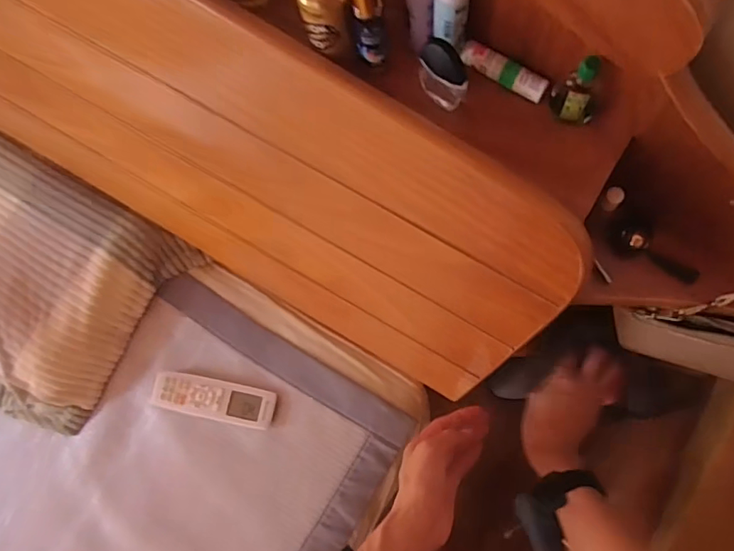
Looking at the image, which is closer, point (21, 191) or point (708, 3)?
point (708, 3)

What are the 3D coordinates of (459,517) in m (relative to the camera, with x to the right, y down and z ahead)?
(0.218, 0.574, 1.168)

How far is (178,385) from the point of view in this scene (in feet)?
2.320

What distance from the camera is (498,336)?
1.571 ft

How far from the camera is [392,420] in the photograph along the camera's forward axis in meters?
0.697

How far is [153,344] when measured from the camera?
744 millimetres

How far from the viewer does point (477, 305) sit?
0.469 metres

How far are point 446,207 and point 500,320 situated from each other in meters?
0.125

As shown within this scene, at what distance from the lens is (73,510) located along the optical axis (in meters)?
0.706

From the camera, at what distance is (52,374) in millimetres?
699

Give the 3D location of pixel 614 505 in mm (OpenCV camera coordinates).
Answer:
(305, 282, 594)

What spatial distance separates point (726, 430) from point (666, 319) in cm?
16.1

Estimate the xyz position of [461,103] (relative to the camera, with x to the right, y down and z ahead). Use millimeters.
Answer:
(70, -122, 398)

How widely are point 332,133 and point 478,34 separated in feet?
0.405

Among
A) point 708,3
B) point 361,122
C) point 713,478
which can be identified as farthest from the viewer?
point 713,478

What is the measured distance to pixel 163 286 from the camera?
76.1cm

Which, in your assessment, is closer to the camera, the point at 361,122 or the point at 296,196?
the point at 361,122

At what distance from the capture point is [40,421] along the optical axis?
0.734 m

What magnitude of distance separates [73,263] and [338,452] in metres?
0.431

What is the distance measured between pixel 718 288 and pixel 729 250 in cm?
3.4

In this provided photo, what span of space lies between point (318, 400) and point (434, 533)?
31.0 cm

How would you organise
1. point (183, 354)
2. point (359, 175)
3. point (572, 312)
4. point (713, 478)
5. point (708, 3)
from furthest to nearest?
point (183, 354)
point (572, 312)
point (713, 478)
point (359, 175)
point (708, 3)

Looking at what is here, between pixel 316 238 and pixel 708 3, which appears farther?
pixel 316 238
